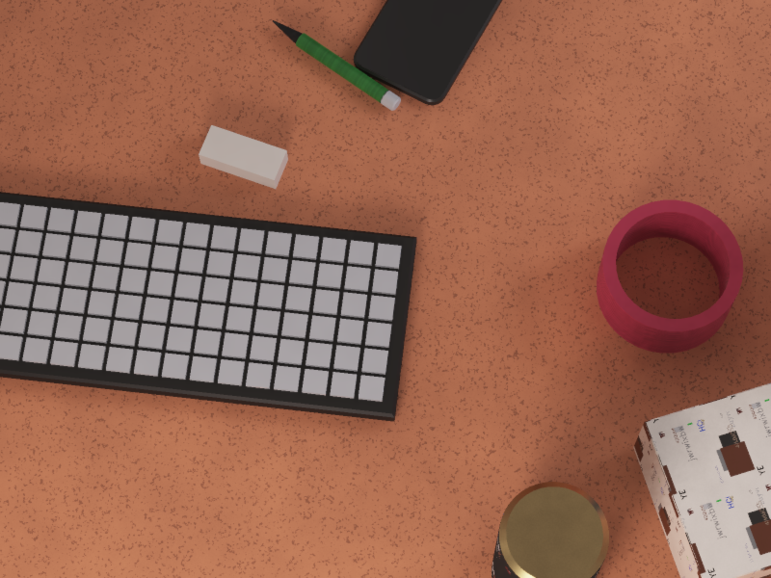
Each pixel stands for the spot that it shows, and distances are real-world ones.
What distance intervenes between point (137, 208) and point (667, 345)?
1.233ft

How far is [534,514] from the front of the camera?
1.17 metres

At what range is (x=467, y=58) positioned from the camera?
1.40 meters

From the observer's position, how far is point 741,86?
1398 millimetres

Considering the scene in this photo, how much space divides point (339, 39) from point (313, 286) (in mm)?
195

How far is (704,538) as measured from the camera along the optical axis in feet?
4.01

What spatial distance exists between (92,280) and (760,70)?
1.631 ft

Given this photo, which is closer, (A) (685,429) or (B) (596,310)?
(A) (685,429)

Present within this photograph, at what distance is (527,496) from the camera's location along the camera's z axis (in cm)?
117.6

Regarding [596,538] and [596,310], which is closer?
[596,538]

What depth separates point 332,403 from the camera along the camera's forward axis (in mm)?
1309

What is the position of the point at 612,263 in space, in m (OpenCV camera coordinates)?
(0.151, -0.017, 1.304)

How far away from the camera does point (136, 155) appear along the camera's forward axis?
1.39 m

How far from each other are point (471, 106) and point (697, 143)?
0.16 m

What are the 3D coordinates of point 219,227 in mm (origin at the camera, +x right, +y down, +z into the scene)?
(-115, -42, 1349)

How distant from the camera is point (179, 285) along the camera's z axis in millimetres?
1335

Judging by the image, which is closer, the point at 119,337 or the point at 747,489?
the point at 747,489
